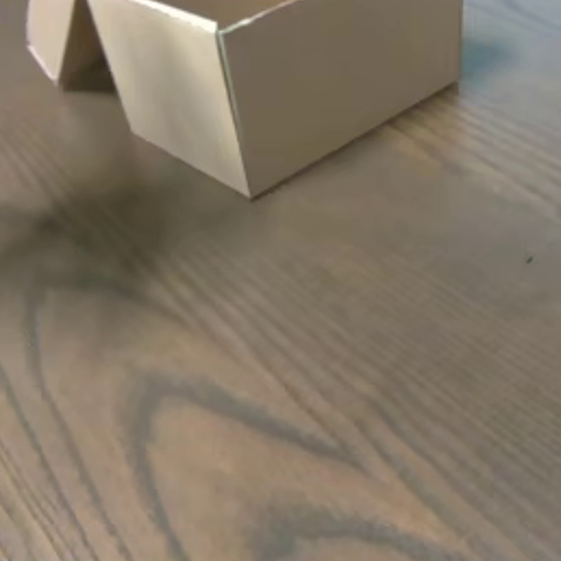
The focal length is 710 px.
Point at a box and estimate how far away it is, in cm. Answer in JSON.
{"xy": [270, 57], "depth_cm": 36.9}
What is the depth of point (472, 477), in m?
0.268
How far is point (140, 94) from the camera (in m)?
0.441
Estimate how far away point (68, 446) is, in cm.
29.5
